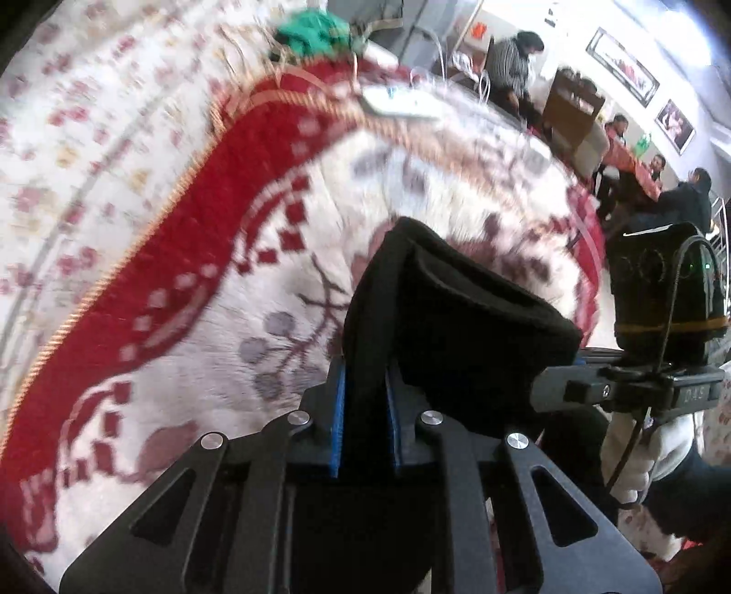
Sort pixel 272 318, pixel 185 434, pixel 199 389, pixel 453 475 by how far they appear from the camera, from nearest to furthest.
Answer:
1. pixel 453 475
2. pixel 185 434
3. pixel 199 389
4. pixel 272 318

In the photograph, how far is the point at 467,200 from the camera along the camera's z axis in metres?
0.237

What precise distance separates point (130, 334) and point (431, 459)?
0.251 m

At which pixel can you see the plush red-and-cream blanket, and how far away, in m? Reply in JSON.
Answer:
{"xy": [192, 273], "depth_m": 0.238}

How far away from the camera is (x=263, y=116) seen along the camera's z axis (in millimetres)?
242

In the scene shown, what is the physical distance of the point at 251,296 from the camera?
0.237 metres

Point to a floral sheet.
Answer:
(68, 114)

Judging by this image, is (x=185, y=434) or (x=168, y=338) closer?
(x=185, y=434)

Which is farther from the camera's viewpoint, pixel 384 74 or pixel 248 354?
pixel 384 74

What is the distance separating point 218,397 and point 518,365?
187 millimetres

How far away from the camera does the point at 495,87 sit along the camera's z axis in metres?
1.494

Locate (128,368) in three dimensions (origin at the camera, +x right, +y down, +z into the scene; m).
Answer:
(-0.190, 0.057, 0.165)

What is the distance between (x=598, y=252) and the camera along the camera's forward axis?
272 mm

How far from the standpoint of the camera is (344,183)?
0.811ft

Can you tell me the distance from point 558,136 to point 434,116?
6.037ft

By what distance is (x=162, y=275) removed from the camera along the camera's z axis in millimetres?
228

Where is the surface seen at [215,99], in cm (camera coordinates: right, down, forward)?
(-18.0, -24.5, 24.5)

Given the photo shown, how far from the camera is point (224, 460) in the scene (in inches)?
2.43

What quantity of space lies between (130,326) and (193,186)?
165mm
